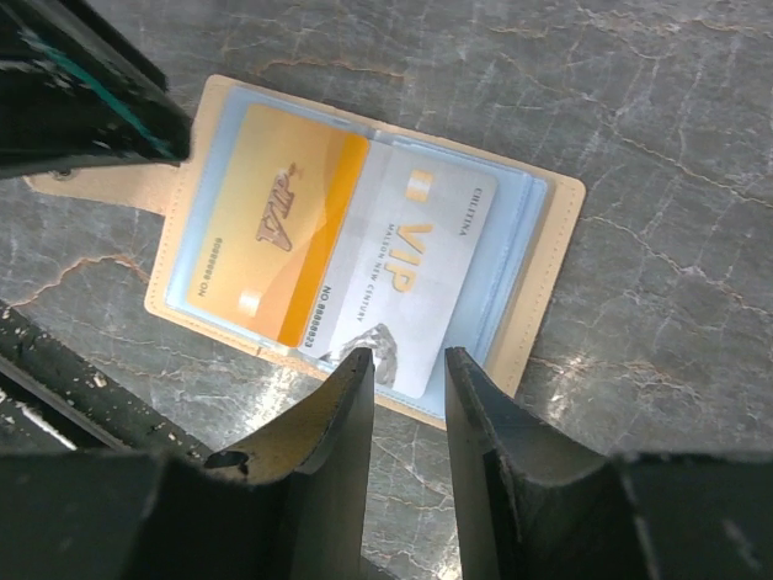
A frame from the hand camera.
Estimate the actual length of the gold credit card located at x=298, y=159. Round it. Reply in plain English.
close to 9cm
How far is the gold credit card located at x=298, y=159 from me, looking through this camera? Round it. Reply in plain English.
21cm.
